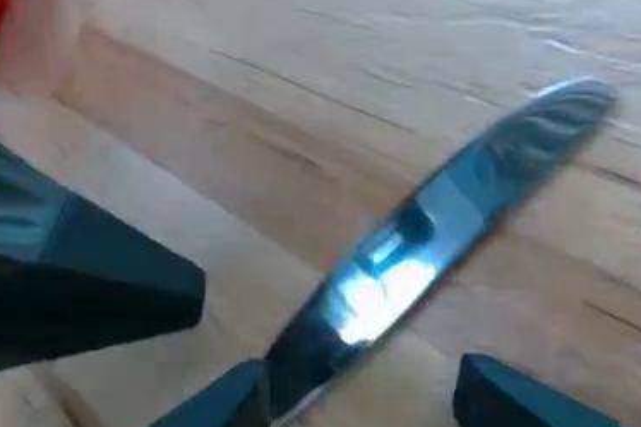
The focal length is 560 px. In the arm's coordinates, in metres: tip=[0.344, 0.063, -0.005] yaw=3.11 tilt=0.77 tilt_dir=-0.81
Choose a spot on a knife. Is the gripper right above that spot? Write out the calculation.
Knife: pixel (458, 201)
Where the gripper would land: (394, 382)
Error right in the image ≈ 0.016 m
Error up in the image ≈ 0.036 m
Image right, in the arm's axes = (cos(yaw), sin(yaw)) = (cos(3.11), sin(3.11)) = (-1.000, 0.032)
Image up, in the arm's axes = (-sin(yaw), cos(yaw)) = (-0.032, -1.000)
Move = error right · image right + error up · image up = 0.016 · (-1.000, 0.032) + 0.036 · (-0.032, -1.000) = (-0.017, -0.035) m
New position = tip + move = (0.344, 0.063) + (-0.017, -0.035) = (0.327, 0.028) m
Distance to move = √((-0.017)² + (-0.035)²) = 0.039 m
Lined up (within 0.02 m)? 0.039 ≥ 0.02, so no
